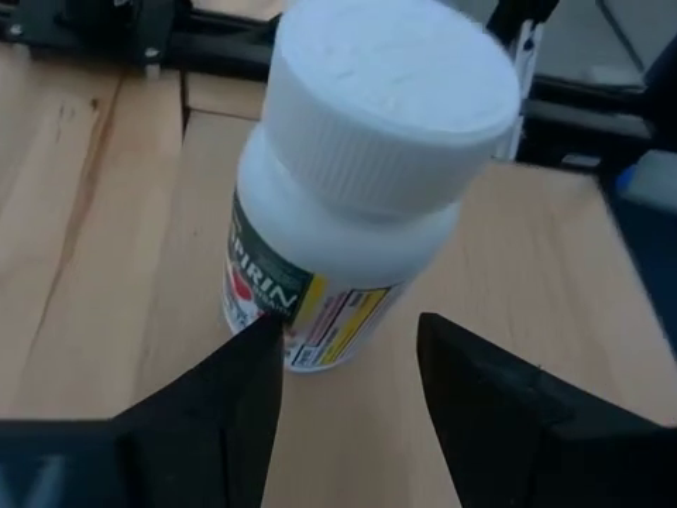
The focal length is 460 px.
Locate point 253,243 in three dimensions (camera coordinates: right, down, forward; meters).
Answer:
(-0.019, -0.002, 0.102)

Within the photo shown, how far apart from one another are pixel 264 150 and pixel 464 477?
0.243 ft

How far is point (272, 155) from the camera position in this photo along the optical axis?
9.1cm

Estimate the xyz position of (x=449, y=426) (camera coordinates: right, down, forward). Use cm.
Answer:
(2.2, 3.4, 9.0)

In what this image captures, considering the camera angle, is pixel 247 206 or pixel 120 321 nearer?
pixel 247 206

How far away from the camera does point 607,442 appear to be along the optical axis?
0.169 feet

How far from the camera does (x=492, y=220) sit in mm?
199

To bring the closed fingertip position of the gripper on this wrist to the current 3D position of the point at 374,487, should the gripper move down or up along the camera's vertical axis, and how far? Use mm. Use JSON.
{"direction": "down", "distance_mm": 47}

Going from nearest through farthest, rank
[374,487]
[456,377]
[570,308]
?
[456,377]
[374,487]
[570,308]

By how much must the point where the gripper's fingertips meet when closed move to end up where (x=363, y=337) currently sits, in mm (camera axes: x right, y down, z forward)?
(2, 4, 22)

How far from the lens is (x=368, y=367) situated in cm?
14.9

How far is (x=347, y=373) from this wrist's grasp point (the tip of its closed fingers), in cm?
4.1

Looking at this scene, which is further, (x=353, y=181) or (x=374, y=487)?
(x=374, y=487)

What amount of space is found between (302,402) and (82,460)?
0.358 ft

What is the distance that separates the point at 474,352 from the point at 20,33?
1.468ft

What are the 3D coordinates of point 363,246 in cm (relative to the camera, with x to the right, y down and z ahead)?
(0.5, -0.2, 9.3)

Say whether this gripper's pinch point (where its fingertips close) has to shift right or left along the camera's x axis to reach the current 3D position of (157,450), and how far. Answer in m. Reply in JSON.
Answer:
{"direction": "left", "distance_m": 0.020}

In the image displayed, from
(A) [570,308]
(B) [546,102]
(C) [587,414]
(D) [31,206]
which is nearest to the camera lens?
(C) [587,414]

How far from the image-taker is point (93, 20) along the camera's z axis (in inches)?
14.95

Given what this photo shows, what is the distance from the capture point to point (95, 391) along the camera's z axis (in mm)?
257

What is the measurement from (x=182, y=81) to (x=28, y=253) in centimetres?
21.7

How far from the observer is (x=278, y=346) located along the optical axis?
92mm

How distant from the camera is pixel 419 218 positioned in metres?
0.091

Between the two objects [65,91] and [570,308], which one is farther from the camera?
[65,91]

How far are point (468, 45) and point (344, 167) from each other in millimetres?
35

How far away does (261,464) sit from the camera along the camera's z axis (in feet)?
0.262

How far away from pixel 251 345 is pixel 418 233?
4.0cm
